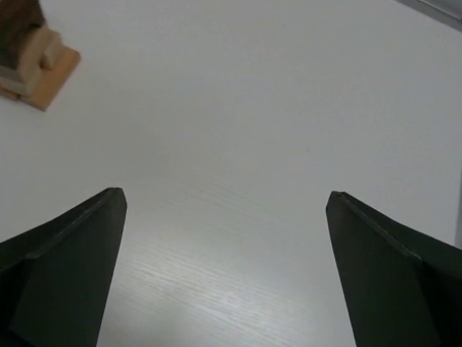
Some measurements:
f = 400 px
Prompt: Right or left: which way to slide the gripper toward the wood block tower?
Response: left

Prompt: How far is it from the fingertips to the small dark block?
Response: 29.1 centimetres

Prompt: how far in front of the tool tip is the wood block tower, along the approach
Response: 21.9 centimetres

